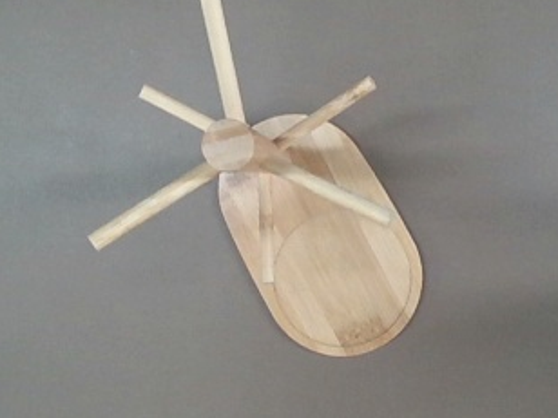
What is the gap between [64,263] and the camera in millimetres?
635

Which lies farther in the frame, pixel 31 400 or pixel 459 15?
pixel 31 400

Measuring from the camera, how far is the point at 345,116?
0.611 m

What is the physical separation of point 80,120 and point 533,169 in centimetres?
39.6

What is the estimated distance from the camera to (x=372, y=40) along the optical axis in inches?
23.83

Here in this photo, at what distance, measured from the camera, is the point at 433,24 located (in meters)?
0.601

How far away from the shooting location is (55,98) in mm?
628

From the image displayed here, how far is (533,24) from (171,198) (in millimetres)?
385

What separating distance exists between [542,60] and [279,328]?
32.9 cm

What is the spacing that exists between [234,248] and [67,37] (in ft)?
0.755

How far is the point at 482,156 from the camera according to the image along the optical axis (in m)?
0.603

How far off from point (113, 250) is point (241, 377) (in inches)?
6.26

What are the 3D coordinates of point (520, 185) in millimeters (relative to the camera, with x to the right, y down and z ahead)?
(213, -21, 601)

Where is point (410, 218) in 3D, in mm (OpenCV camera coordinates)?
(116, 8, 610)

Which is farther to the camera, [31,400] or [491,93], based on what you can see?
[31,400]

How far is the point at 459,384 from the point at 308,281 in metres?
0.165

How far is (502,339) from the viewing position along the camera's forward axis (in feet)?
1.997

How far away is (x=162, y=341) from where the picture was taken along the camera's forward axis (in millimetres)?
632

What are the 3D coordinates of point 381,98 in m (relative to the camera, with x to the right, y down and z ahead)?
(0.089, -0.096, 0.607)

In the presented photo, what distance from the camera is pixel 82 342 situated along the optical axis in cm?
63.8
